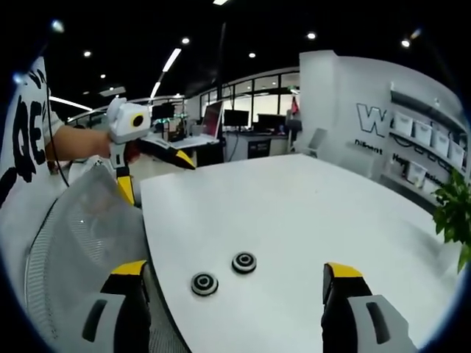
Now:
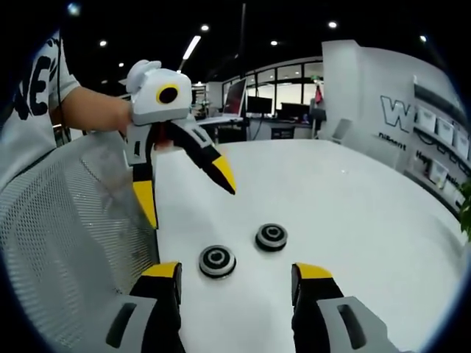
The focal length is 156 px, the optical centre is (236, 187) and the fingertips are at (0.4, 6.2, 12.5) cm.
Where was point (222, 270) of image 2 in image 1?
[209, 290]
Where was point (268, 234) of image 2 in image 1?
[241, 261]
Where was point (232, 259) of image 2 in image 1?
[215, 282]
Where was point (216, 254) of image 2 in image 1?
[203, 279]
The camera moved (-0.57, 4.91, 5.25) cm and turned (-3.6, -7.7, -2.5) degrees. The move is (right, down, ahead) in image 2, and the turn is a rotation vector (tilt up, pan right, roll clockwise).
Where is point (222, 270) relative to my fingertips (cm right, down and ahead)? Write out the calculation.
Same point in image 1: (209, 290)
Lens distortion: too large to triangulate
Depth by eye ≈ 15.1 cm
Right of the camera ≈ -1.5 cm
Down from the camera ≈ 9.0 cm
Offset = (right, down, depth) - fingertips = (-1.5, 9.0, 15.1) - (0.4, 6.2, 12.5) = (-1.9, 2.8, 2.6) cm
Would closing now pinch that exact spot? no
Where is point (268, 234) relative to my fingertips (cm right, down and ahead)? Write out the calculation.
Same point in image 1: (241, 261)
Lens distortion: too large to triangulate
Depth by eye ≈ 19.5 cm
Right of the camera ≈ 4.1 cm
Down from the camera ≈ 6.1 cm
Offset = (right, down, depth) - fingertips = (4.1, 6.1, 19.5) - (0.4, 6.2, 12.5) = (3.7, -0.1, 7.0) cm
Would closing now pinch that exact spot? no
